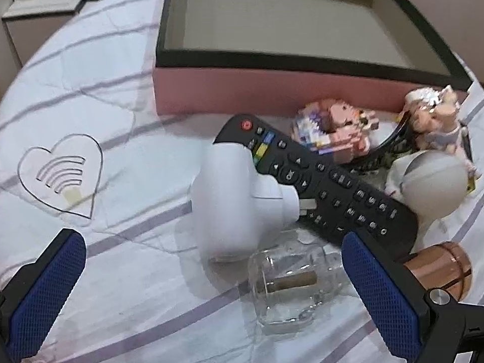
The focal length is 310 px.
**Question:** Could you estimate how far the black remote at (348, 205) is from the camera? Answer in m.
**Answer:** 0.177

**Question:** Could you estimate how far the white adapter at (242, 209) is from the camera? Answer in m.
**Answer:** 0.143

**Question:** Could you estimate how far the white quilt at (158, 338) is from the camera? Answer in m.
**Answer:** 0.138

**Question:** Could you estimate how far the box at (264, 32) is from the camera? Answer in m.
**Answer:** 0.301

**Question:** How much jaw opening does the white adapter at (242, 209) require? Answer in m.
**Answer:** 0.052

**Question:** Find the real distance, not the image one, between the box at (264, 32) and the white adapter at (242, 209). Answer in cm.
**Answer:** 21.7

